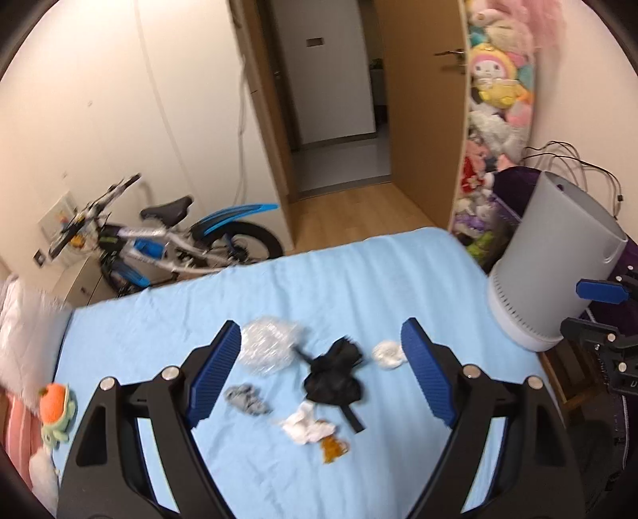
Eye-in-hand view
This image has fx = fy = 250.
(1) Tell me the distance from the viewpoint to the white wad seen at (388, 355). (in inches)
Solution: 14.4
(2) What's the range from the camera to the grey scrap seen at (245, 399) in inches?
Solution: 13.7
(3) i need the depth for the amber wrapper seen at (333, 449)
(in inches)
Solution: 11.4
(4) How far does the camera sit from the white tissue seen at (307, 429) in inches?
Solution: 12.0
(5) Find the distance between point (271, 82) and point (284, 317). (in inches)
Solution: 57.5
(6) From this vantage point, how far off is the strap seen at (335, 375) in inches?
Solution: 12.9
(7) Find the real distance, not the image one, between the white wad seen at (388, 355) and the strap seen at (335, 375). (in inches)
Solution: 3.9
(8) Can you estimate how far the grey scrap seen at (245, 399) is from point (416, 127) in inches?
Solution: 56.7
